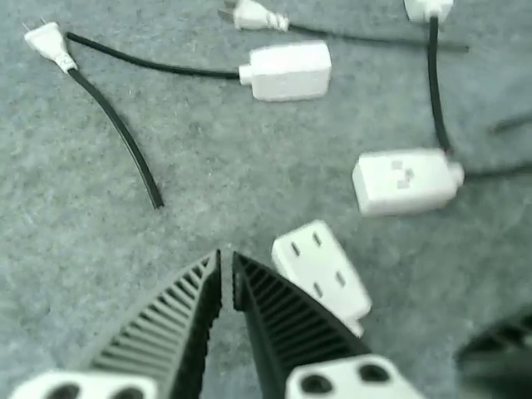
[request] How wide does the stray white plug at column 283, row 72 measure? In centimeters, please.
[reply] 3.4 centimeters
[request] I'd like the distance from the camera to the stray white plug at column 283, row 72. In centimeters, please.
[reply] 23.1 centimeters
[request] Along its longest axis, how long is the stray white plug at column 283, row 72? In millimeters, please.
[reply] 58 millimeters
